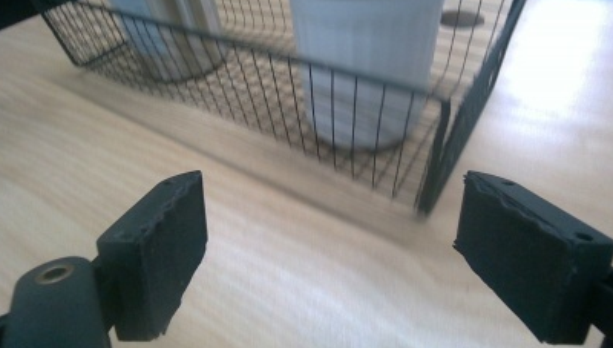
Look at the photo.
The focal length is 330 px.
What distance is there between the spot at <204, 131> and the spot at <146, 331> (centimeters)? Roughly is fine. about 21cm
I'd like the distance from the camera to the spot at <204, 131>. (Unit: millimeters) about 259mm
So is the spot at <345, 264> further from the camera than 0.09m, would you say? yes
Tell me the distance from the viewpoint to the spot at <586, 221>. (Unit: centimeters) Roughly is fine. about 18cm
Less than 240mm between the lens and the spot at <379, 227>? yes
